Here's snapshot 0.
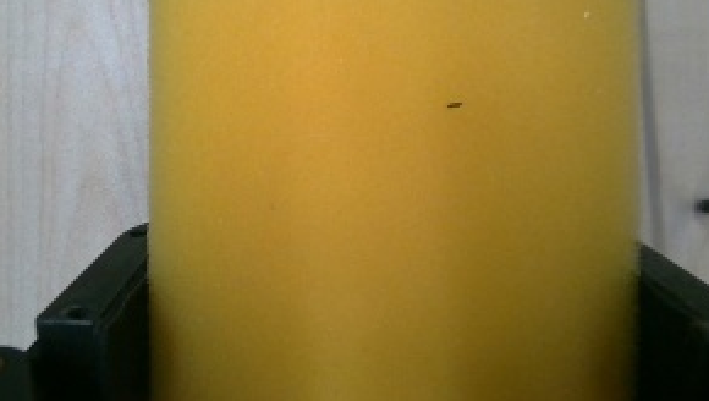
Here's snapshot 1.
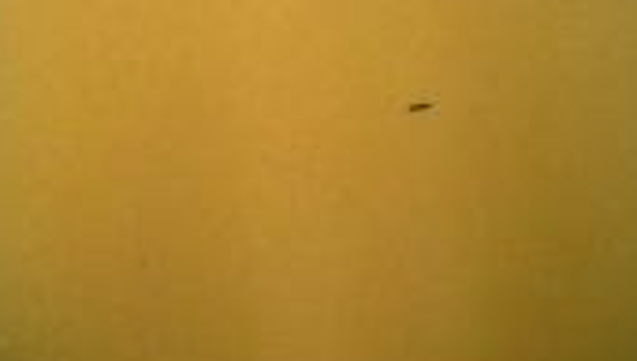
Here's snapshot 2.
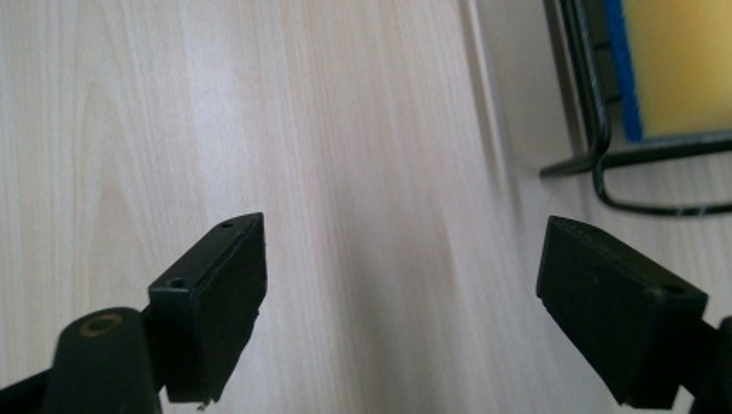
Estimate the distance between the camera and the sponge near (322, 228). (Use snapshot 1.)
approximately 71 millimeters
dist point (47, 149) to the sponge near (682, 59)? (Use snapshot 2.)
approximately 218 millimeters
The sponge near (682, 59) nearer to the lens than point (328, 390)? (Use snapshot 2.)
yes
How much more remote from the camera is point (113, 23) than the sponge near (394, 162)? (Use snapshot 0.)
approximately 79 millimeters
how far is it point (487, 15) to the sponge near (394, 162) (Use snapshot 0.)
approximately 22 millimeters
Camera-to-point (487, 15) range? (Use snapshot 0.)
approximately 69 millimeters
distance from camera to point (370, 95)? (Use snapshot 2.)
approximately 153 millimeters
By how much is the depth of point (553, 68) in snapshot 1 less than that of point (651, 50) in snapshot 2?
29 millimeters
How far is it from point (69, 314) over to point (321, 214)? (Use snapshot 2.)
approximately 106 millimeters
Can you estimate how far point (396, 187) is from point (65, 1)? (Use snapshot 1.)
approximately 33 millimeters
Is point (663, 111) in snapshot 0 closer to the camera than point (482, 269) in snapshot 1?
no
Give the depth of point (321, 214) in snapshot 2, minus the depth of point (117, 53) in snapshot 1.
80 millimeters
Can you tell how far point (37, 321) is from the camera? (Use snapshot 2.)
approximately 146 millimeters
